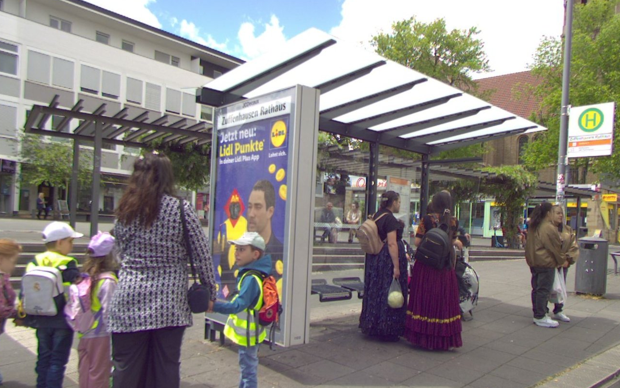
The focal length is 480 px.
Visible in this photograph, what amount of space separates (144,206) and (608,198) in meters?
33.7

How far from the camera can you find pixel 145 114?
10195mm

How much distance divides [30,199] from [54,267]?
32074mm

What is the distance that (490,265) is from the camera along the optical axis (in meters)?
12.3

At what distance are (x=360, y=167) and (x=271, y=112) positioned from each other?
43.7 ft

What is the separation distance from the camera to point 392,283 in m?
4.97

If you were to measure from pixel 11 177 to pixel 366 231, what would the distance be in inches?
1140

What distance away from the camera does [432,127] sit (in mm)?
6523

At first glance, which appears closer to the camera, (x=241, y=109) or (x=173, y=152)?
(x=173, y=152)

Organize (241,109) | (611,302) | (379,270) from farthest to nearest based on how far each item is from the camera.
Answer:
1. (611,302)
2. (379,270)
3. (241,109)

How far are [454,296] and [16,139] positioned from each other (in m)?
29.1

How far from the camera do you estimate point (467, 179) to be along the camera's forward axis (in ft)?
58.7

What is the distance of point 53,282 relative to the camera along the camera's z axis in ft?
9.59

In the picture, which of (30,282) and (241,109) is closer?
(30,282)

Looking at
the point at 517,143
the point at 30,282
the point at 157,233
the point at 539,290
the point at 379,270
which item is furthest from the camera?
the point at 517,143

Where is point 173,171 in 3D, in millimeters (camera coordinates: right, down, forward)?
(-781, -119, 2750)

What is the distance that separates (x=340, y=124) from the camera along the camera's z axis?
5.97 metres

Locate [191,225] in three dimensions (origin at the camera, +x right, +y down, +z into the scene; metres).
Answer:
(-0.66, 0.17, 2.64)

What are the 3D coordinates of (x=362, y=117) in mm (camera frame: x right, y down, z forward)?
(645, -892, 5869)

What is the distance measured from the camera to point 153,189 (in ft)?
8.60

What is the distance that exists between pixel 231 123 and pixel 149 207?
209 cm

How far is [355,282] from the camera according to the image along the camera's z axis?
578 cm

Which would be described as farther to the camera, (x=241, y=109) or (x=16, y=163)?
(x=16, y=163)
